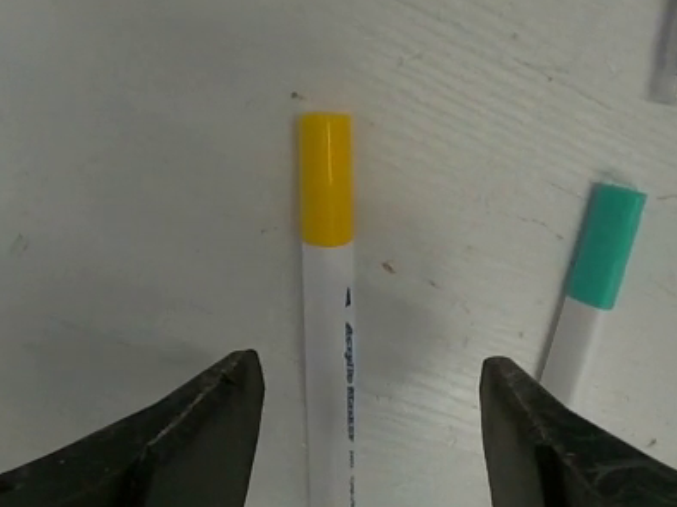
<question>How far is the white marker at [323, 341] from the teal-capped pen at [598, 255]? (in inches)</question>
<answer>2.9 inches</answer>
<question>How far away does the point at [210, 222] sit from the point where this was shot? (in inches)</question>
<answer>6.6 inches</answer>
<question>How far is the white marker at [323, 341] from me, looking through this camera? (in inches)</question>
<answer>6.8 inches</answer>
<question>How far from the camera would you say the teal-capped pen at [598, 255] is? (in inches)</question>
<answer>6.5 inches</answer>
